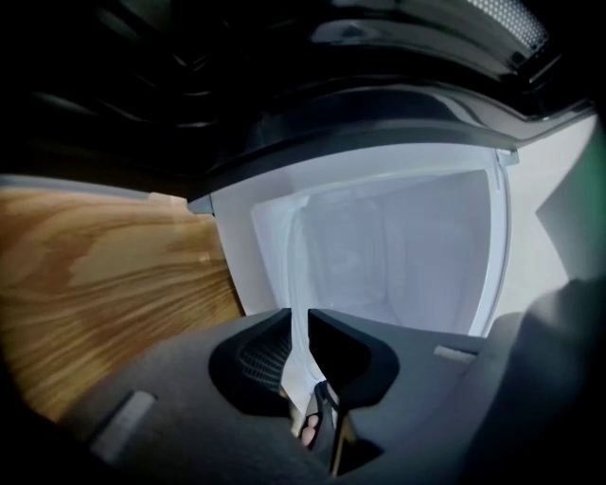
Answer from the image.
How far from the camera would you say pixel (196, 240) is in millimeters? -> 90 millimetres
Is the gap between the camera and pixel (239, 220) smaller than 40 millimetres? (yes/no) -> no
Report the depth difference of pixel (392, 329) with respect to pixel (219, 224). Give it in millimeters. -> -25 millimetres
